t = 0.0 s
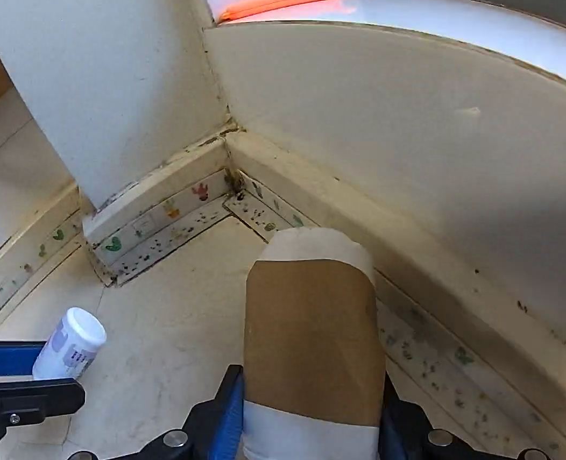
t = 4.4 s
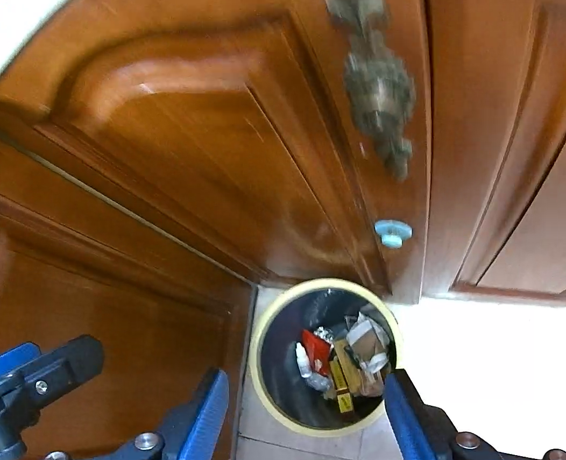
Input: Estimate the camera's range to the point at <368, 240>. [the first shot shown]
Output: Roughly 127 mm from the viewpoint.
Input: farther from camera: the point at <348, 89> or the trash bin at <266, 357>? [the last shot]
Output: It would be the trash bin at <266, 357>.
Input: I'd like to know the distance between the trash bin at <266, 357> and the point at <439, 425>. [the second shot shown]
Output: Estimated: 514 mm.
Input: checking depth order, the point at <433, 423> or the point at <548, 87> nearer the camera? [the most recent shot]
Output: Going with the point at <433, 423>.
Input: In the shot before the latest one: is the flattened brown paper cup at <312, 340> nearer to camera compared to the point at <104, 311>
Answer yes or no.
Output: yes
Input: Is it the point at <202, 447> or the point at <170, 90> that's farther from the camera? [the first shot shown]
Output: The point at <170, 90> is deeper.
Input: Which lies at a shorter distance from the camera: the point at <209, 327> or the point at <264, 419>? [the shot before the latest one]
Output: Pretty sure it's the point at <264, 419>.
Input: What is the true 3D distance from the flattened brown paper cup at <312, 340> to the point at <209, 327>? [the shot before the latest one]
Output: I get 68 mm.
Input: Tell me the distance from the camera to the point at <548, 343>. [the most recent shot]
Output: 583 mm.
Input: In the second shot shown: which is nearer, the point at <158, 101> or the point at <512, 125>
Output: The point at <512, 125> is nearer.
